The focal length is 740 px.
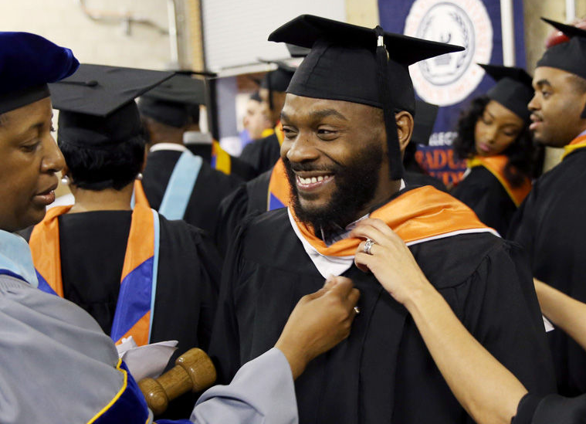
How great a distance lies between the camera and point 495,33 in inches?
221

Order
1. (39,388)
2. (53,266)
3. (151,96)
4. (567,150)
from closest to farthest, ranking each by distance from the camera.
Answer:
(39,388)
(53,266)
(567,150)
(151,96)

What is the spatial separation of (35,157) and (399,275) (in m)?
0.75

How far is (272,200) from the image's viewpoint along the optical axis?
3251mm

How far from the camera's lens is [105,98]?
95.0 inches

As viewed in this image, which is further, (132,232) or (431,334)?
(132,232)

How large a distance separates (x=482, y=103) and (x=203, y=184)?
6.33 feet

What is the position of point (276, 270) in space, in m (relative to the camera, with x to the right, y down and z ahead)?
(-0.04, 0.14, 1.80)

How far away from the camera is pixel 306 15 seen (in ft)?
5.72

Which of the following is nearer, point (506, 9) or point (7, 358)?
point (7, 358)

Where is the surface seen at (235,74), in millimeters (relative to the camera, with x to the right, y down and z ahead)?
(-713, -1717, 9464)

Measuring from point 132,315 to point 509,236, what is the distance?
2.03 metres

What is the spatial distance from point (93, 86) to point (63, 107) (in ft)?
0.49

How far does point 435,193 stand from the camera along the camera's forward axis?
1734 millimetres

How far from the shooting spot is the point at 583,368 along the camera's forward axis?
2838 millimetres

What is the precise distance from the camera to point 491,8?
18.5 ft

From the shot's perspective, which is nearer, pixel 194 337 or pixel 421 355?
pixel 421 355

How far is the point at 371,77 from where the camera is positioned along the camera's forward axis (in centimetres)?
174

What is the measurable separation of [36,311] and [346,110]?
2.75 feet

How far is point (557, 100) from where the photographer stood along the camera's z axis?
11.0 ft

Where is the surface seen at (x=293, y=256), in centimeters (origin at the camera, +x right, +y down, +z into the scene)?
(0, 11, 180)

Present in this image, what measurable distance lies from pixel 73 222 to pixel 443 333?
1.39 metres

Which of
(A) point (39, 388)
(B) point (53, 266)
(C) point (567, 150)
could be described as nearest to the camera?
(A) point (39, 388)
